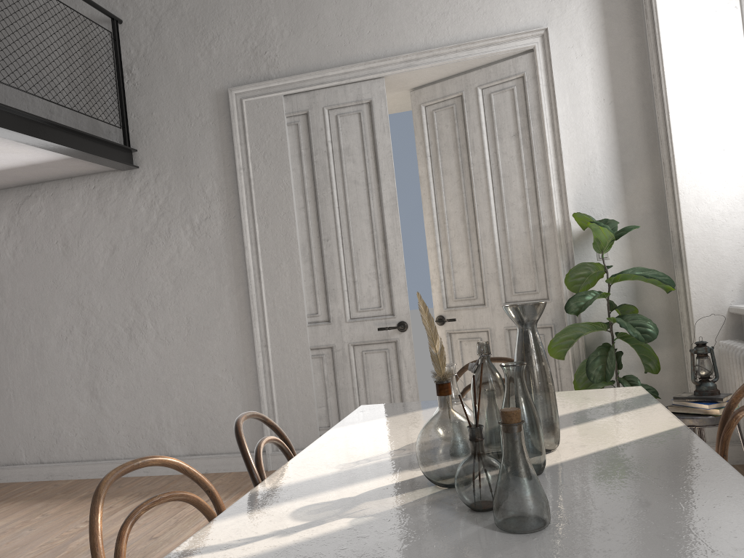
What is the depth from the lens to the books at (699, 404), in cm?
304.0
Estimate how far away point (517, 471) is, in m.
1.127
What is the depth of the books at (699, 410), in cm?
305.2
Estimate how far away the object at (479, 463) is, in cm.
129.3
